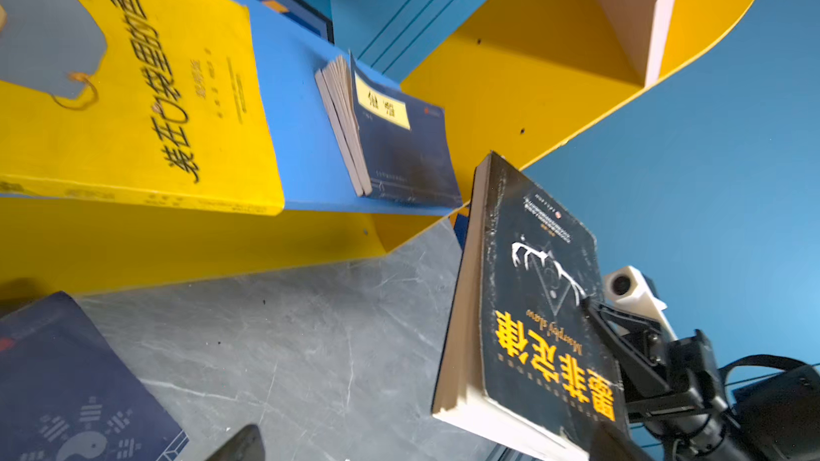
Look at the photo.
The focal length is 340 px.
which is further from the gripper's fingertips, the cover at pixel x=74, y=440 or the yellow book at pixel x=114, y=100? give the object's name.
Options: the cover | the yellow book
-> the cover
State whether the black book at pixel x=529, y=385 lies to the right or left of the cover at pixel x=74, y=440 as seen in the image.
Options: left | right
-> right
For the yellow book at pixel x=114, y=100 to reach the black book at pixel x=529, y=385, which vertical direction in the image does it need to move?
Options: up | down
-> down
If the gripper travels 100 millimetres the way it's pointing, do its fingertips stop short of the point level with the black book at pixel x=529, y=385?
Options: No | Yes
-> No
